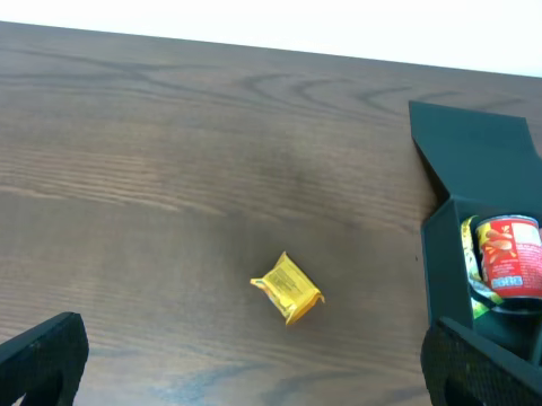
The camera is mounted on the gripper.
fingertip-to-red can at (516, 276) distance - 43.1 centimeters
